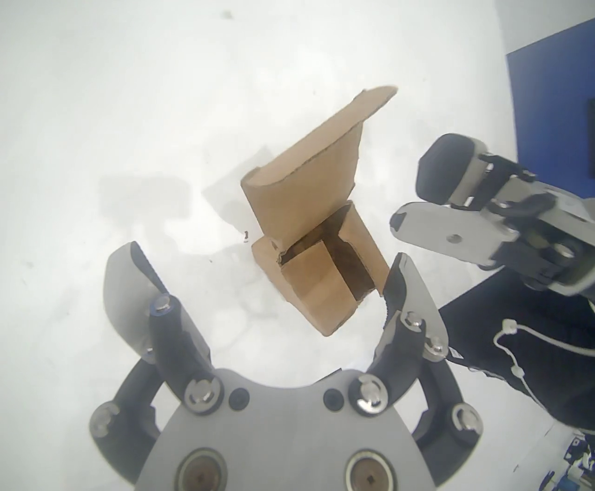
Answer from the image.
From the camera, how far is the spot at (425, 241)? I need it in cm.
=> 11.0 centimeters from the camera.
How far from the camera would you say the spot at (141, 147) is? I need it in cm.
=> That's 18.5 centimeters.
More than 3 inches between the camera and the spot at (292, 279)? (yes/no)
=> yes
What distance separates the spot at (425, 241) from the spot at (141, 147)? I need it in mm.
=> Around 225 millimeters.
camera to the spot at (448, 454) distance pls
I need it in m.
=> 0.055 meters, roughly.
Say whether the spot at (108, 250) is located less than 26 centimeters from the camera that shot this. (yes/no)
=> yes
